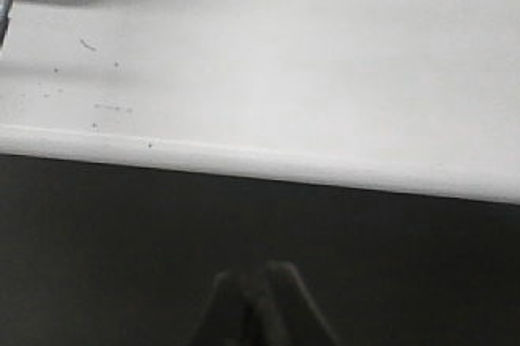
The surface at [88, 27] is 0.0 centimeters above the table.
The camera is 36.7 centimeters above the table.
